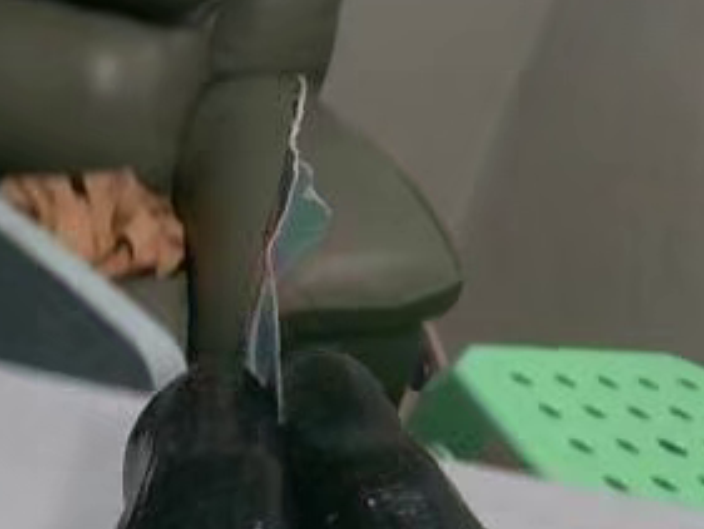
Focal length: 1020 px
Of the two, the surface at 690,189 and the surface at 46,527, the farther is the surface at 690,189.
The surface at 414,354 sits 973 millimetres from the camera.
The surface at 690,189 and the surface at 394,292 are 396 millimetres apart.
The surface at 394,292 has a depth from the camera of 930 millimetres.
The photo places the surface at 532,467 at a depth of 715 millimetres.
A straight line from the surface at 635,359 to the surface at 46,527 would be 685 millimetres long.
Seen from the camera, the surface at 627,439 lies at a depth of 780 millimetres.
Seen from the camera, the surface at 635,359 lies at a depth of 883 millimetres.
